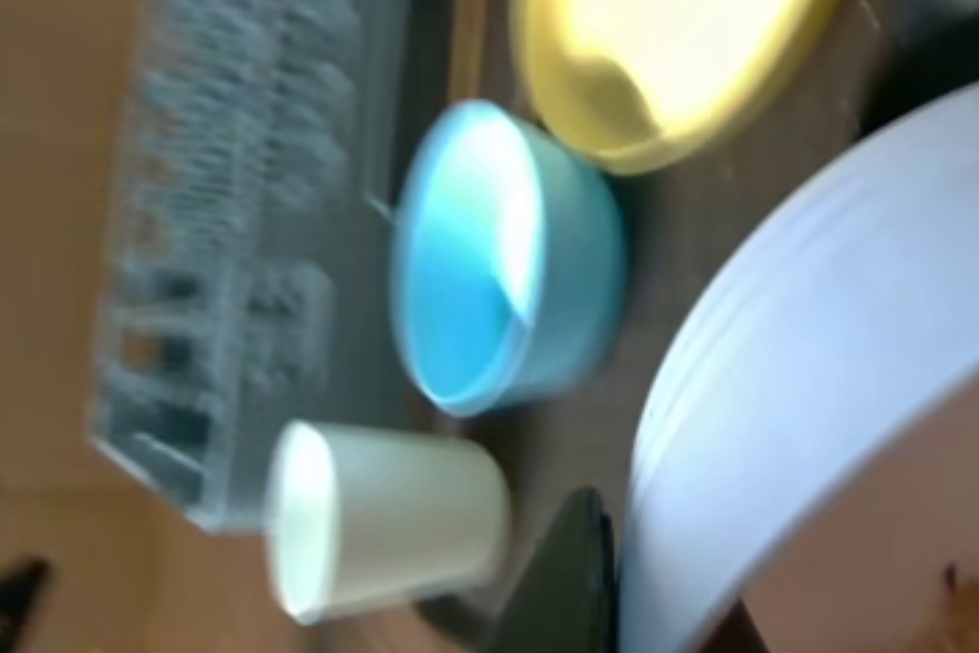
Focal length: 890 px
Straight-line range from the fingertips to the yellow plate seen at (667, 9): 0.268m.
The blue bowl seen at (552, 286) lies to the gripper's left.
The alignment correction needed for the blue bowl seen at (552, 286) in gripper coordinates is 0.023m to the left and 0.074m down.
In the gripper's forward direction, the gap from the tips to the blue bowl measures 0.204m.
